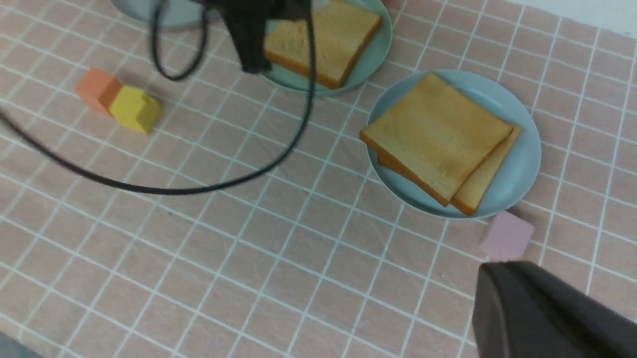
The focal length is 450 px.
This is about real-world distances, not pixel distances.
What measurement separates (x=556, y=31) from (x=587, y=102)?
0.363 feet

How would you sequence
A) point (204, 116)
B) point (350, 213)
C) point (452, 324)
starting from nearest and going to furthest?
1. point (452, 324)
2. point (350, 213)
3. point (204, 116)

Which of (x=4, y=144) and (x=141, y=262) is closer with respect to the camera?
(x=141, y=262)

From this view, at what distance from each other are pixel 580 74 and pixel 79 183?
60.1 cm

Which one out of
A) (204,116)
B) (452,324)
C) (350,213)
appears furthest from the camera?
(204,116)

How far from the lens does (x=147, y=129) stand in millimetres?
520

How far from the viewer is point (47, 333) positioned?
17.12 inches

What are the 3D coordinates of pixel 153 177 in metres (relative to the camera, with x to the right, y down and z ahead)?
(-0.194, -0.011, 0.504)

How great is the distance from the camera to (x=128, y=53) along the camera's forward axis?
0.577 metres

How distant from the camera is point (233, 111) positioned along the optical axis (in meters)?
0.538

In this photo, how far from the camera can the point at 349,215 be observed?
0.480 metres

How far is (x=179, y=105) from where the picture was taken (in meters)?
0.543

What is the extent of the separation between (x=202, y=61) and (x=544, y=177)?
42.8 cm

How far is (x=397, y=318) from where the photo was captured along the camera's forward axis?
0.435 m

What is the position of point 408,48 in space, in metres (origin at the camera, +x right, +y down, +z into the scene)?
(0.102, -0.176, 0.575)

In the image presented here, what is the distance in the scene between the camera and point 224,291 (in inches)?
17.68

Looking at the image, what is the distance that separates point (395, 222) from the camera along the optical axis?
1.562 ft

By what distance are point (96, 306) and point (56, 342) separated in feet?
0.153

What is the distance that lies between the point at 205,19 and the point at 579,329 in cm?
36.9

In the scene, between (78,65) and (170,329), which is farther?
(78,65)

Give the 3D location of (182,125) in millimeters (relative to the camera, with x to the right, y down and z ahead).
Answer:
(-172, -73, 532)

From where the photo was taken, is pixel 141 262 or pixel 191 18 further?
pixel 191 18

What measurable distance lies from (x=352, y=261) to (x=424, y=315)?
86 millimetres
